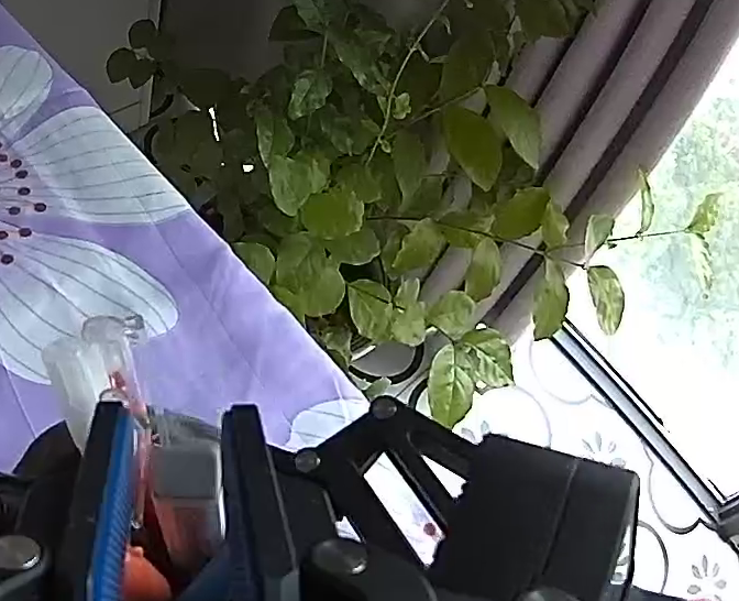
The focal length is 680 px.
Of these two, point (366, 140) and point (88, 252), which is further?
point (366, 140)

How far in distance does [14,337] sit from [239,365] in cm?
10.1

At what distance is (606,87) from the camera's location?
24.16 inches

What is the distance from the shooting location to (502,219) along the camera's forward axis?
648 mm

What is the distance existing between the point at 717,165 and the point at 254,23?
640 millimetres

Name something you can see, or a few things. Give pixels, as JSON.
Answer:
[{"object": "grey-capped white stick", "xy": [188, 494]}]

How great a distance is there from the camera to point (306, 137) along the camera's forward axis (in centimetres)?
55.1

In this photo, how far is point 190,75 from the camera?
2.118 feet

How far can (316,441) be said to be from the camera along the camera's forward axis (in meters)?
0.289

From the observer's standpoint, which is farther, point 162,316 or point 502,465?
point 162,316

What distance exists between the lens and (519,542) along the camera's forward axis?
0.097 metres

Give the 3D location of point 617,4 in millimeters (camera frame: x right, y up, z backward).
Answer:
(247, 261, -561)

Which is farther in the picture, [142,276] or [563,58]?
[563,58]

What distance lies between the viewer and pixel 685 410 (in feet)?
3.448

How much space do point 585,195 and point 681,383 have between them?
503 millimetres

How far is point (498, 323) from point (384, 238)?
8.36 inches

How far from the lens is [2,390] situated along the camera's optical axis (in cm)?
25.1

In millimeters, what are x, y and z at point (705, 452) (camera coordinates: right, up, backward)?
(601, -263, -1058)
